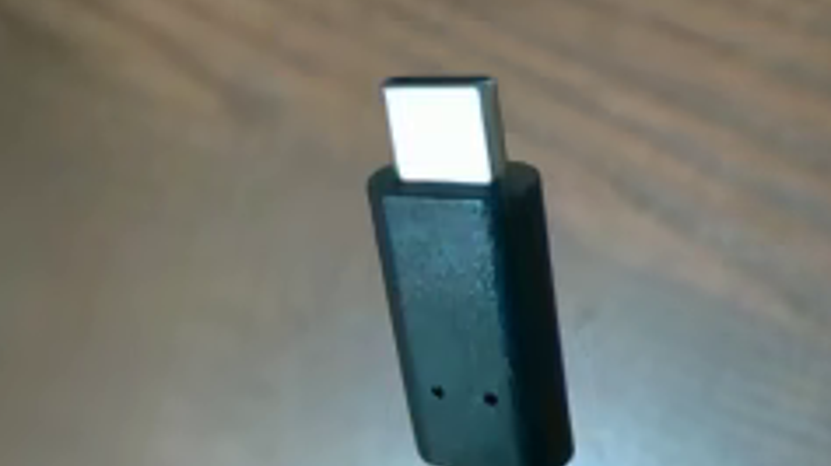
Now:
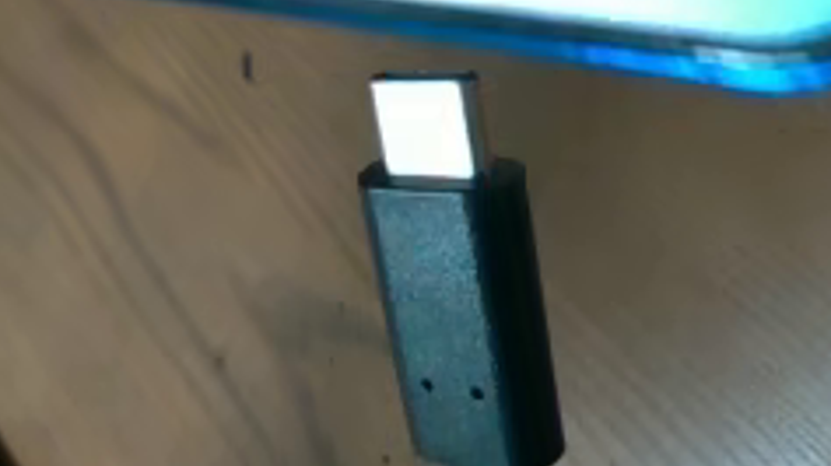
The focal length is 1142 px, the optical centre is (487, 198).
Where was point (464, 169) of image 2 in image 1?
moved
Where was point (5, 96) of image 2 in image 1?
out of view
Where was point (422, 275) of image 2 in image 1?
moved
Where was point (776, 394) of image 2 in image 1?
[96, 443]
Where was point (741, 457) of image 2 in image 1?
out of view
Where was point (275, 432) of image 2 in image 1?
out of view
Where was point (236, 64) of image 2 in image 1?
out of view
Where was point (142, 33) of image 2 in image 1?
out of view
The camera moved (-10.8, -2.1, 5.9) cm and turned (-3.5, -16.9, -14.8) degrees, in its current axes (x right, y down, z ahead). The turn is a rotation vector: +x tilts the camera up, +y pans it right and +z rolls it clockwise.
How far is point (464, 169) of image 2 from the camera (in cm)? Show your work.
Same point in image 1: it moved, so can't triangulate
Estimated depth ≈ 8.2 cm
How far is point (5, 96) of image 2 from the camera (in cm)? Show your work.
Same point in image 1: out of view, so can't triangulate
Estimated depth ≈ 57.4 cm
